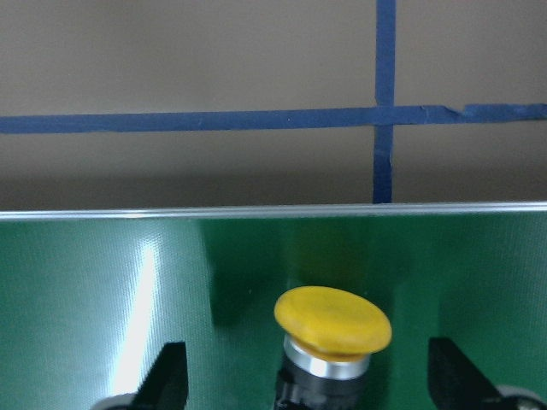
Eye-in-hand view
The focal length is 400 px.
Query: Measure the yellow button for me, longest side.
Result: 42 mm
Query: Give your best guess for how wide the yellow button is.
Result: 26 mm
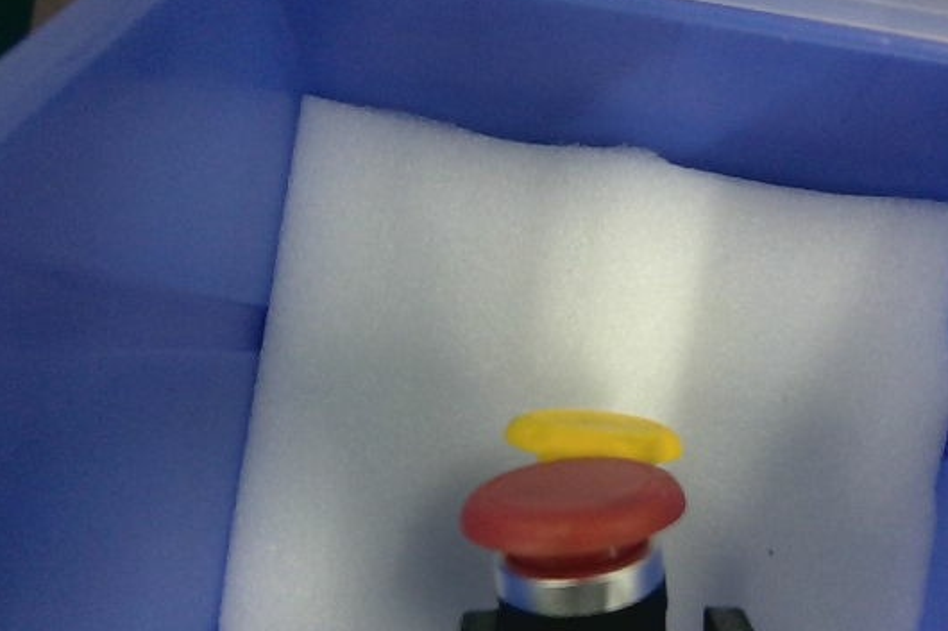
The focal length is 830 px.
Query: Measure the red button near <566, 519> for me, longest side.
Result: 43 mm
